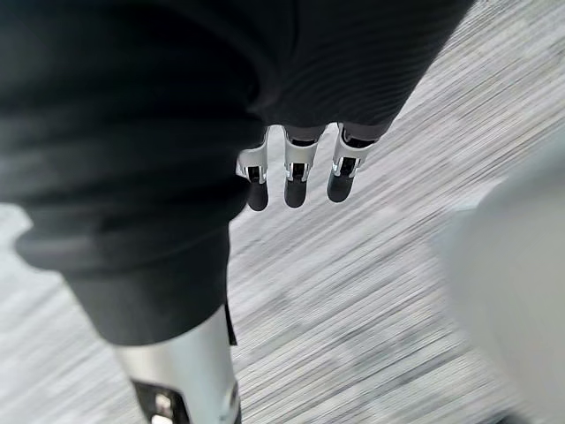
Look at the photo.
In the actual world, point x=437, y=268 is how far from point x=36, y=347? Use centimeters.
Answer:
101.3
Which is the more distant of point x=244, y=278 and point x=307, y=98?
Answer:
point x=244, y=278
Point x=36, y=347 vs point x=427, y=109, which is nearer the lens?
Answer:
point x=427, y=109
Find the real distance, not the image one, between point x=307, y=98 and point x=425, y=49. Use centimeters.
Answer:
3.2
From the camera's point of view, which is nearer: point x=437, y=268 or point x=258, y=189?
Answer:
point x=258, y=189
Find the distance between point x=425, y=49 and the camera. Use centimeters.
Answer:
6.8
